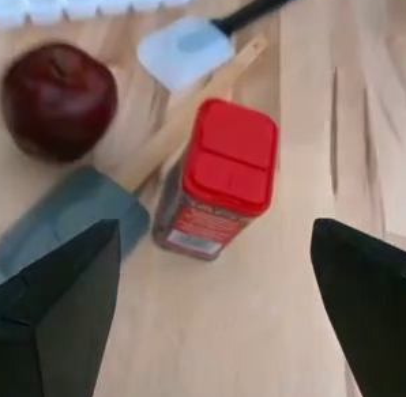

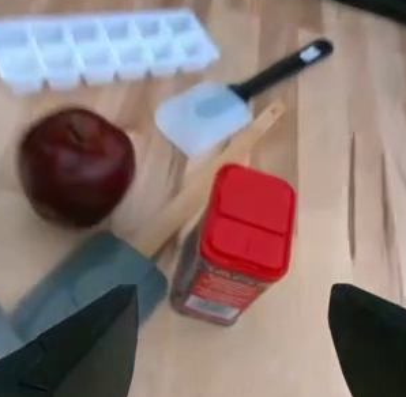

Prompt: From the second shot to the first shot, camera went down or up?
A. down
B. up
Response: A

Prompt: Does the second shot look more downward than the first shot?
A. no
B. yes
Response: A

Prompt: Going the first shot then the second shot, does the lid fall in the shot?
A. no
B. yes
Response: B

